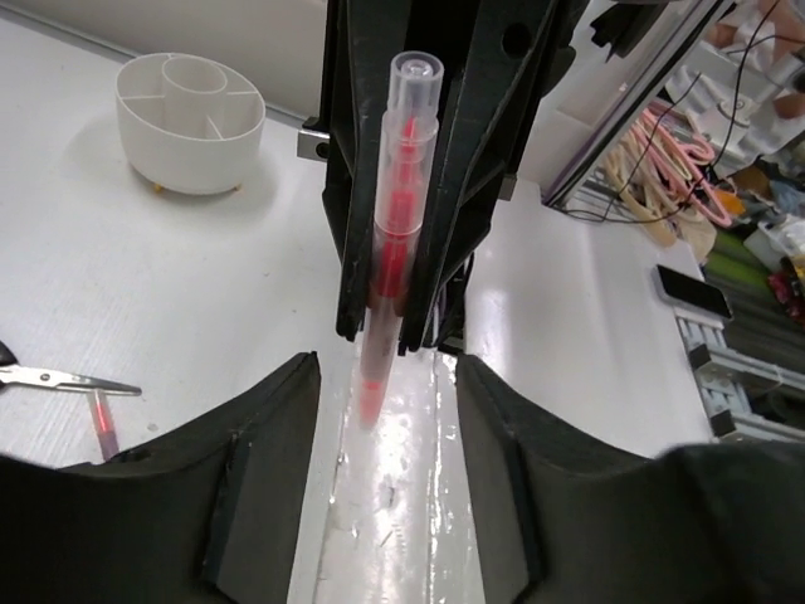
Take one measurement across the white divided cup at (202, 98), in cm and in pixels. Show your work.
Actual size ≈ 5.9 cm
Edge pixels: (165, 98), (225, 98)
Apparent size = 225 - 165 = 60 px
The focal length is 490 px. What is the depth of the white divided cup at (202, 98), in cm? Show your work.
Depth = focal length × actual size / apparent size = 490 × 5.9 / 60 = 48.2 cm
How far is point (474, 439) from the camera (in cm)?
10.9
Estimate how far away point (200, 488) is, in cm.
6.6
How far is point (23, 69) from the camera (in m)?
0.581
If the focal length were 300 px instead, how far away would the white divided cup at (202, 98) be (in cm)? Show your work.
Depth = focal length × actual size / apparent size = 300 × 5.9 / 60 = 29.5 cm
